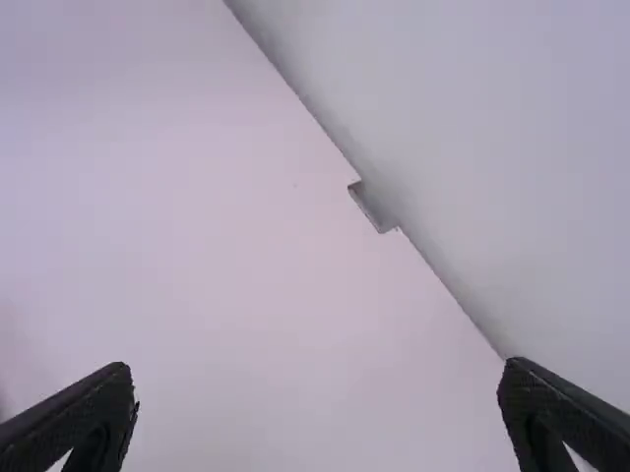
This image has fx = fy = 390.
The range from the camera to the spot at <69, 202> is 28.3cm.
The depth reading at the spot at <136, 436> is 22.9cm.
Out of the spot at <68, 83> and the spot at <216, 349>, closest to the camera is the spot at <216, 349>.
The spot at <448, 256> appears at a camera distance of 42.0cm.
